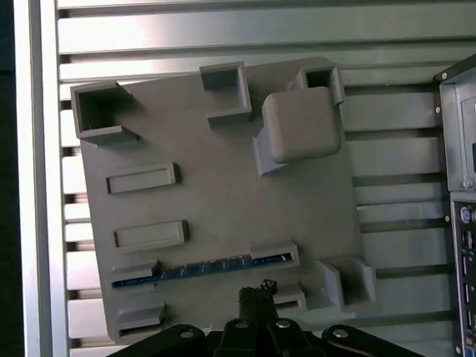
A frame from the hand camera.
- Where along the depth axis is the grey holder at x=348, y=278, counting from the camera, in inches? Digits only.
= 10.0
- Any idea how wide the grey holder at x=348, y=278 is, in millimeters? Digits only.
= 40
